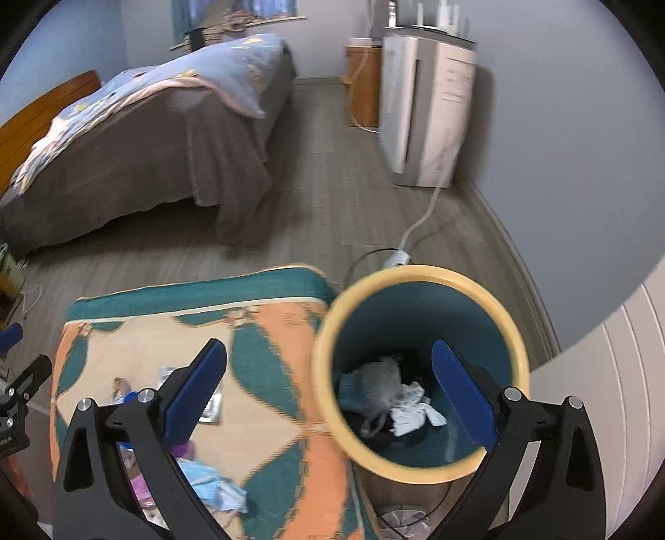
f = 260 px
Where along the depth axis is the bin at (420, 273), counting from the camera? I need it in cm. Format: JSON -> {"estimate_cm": 31.4}
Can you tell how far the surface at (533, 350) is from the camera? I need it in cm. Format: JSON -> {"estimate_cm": 47.7}
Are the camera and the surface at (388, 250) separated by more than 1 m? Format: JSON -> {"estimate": false}
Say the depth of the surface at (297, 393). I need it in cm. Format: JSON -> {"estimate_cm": 25.0}
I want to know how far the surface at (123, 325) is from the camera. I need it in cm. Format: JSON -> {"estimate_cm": 30.1}
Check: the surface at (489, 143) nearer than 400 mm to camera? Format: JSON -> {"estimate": false}
